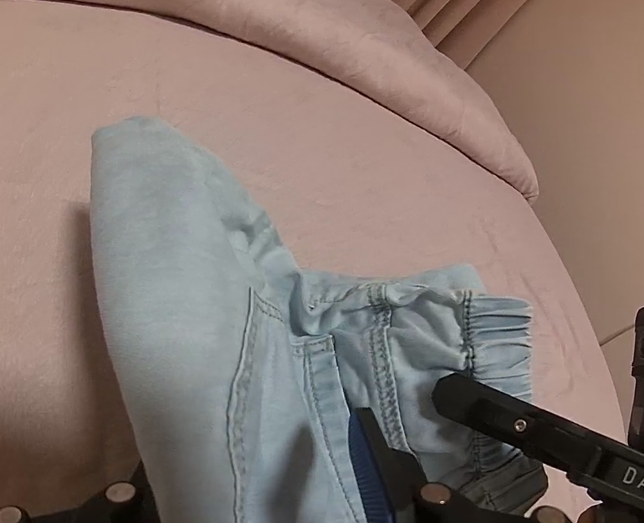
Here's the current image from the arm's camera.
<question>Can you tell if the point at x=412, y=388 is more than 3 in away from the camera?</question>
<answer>Yes.</answer>
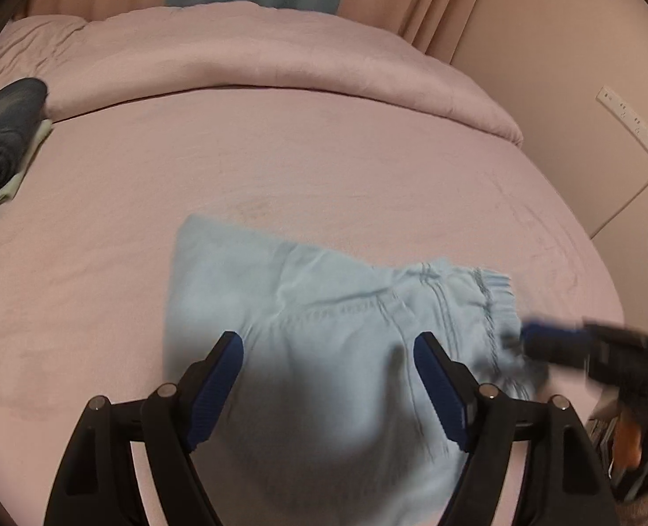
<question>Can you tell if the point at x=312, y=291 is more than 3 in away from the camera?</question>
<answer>Yes.</answer>
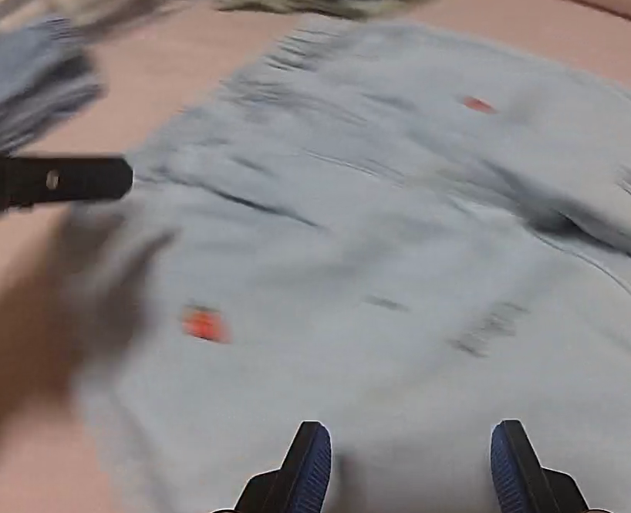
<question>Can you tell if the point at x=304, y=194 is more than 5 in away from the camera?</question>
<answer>Yes.</answer>
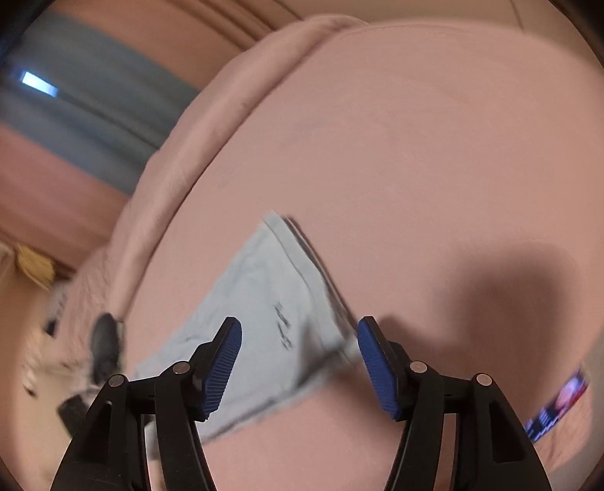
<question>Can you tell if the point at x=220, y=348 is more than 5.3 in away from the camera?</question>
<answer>No.</answer>
